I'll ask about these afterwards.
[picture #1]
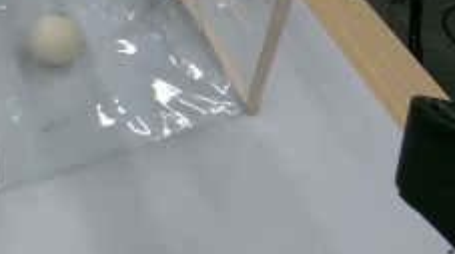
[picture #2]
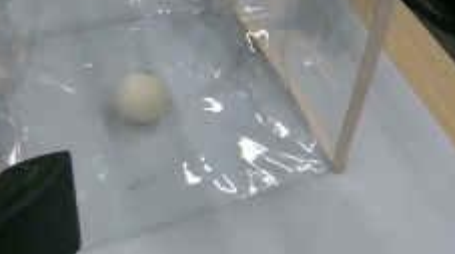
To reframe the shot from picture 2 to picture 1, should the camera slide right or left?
Right.
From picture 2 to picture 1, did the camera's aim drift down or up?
Down.
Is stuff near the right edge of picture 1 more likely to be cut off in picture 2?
Yes.
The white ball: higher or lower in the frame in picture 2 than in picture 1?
Lower.
